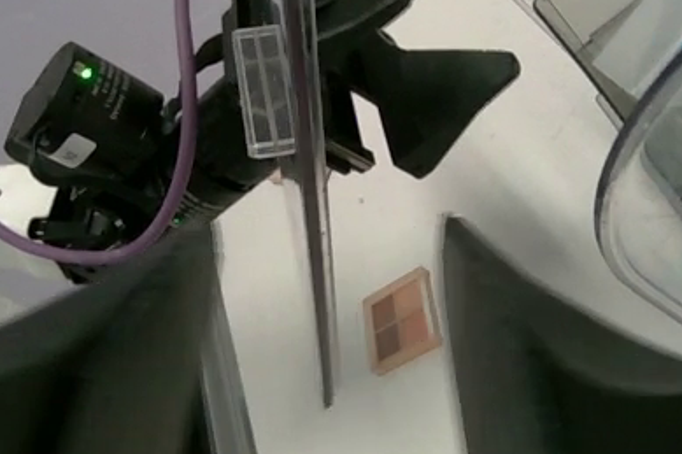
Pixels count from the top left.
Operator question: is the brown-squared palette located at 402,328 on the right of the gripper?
yes

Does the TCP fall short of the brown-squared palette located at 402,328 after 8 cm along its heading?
yes

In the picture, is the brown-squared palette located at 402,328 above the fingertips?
no

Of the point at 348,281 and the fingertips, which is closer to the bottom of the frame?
the point at 348,281

